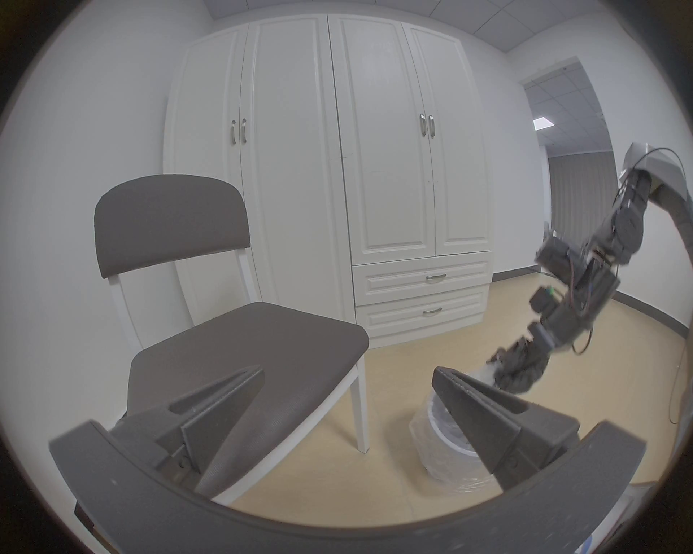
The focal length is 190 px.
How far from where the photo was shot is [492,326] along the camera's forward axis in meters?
0.935

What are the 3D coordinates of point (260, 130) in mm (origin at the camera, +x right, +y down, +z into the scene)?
(-335, -583, 577)

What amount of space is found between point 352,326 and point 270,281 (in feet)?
1.746

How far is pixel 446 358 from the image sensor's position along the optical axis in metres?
0.773

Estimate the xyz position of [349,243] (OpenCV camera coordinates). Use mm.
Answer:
(13, -143, 753)

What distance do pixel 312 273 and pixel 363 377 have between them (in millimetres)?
502

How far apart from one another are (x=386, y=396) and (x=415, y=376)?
0.167 metres

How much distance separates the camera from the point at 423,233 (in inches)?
30.91

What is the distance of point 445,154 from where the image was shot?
0.695 m

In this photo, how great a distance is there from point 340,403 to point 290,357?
1.676ft

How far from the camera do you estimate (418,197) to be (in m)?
0.738

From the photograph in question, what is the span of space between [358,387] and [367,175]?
721mm

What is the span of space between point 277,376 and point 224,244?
14.93 inches

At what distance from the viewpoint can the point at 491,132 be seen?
1152 millimetres

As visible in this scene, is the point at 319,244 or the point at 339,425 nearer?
the point at 339,425

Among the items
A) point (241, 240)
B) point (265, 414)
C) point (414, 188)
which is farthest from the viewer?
point (414, 188)

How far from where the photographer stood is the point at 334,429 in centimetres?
51.4

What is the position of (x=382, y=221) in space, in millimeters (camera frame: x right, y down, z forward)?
(149, -233, 748)

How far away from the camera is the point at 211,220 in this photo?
0.394 meters

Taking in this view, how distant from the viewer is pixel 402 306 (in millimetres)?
868

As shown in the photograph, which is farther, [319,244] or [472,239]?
[472,239]

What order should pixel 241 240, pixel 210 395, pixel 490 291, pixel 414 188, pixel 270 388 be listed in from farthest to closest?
1. pixel 490 291
2. pixel 414 188
3. pixel 241 240
4. pixel 270 388
5. pixel 210 395

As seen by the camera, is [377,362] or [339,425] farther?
[377,362]
